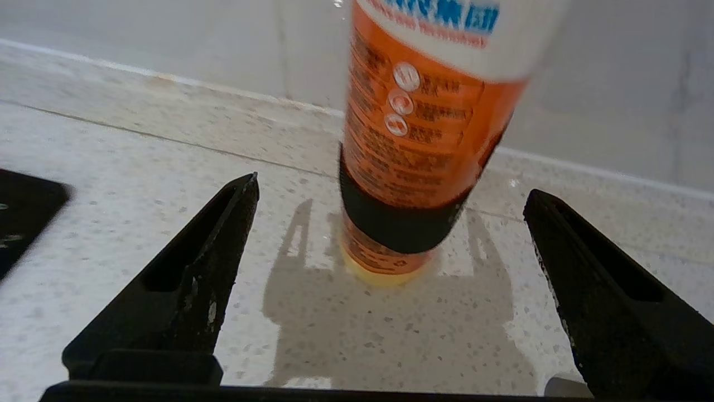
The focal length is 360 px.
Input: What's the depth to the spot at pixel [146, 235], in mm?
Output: It's roughly 208 mm from the lens.
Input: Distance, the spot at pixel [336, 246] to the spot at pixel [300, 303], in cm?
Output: They're about 4 cm apart.
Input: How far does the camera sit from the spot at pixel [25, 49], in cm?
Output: The spot at pixel [25, 49] sits about 23 cm away.
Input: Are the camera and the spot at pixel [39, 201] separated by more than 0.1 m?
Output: Yes.
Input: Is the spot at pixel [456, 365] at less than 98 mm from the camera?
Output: No.
